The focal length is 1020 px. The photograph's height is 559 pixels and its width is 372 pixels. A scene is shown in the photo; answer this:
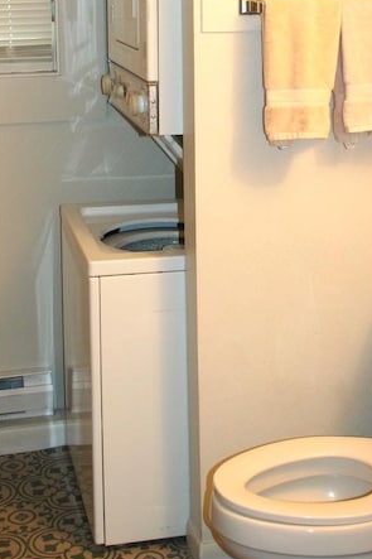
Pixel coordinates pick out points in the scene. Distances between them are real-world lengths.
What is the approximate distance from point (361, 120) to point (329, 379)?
0.75 meters

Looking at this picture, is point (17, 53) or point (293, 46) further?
point (17, 53)

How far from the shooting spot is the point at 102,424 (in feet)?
9.34

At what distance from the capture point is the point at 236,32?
8.25ft

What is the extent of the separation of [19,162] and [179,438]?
112 cm

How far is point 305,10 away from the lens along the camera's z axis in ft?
7.96

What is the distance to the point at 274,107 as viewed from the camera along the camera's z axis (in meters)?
2.47

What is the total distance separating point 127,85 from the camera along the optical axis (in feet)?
9.68

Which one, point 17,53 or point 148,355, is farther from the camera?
point 17,53

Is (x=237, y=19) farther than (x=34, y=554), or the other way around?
(x=34, y=554)

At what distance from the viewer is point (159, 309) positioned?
280 cm

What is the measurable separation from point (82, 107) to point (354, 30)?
1.23 metres

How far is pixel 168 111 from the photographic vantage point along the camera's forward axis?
8.74 feet

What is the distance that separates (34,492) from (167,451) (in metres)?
0.60

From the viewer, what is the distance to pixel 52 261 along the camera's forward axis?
139 inches

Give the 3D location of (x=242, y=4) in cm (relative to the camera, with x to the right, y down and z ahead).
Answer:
(14, -68, 247)

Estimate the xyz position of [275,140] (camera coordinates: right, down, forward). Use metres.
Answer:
(0.22, -0.34, 2.50)

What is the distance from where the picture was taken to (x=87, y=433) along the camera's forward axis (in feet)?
9.73

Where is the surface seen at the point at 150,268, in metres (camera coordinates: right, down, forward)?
(-0.09, -0.03, 2.76)

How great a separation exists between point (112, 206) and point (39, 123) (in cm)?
40

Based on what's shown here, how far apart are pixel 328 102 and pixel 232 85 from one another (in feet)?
0.83
